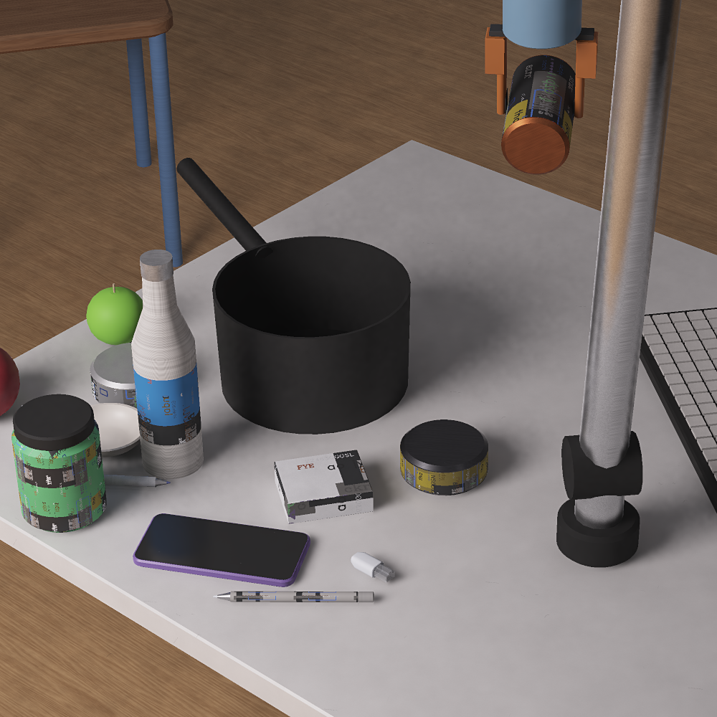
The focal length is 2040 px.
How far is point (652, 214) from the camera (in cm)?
163.1
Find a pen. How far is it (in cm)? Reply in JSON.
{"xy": [297, 596], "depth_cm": 181.8}
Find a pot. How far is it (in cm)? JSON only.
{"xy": [307, 306], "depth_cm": 218.3}
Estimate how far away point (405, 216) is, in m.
2.41
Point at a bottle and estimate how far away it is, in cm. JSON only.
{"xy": [165, 376], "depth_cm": 191.7}
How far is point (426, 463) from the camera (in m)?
1.94
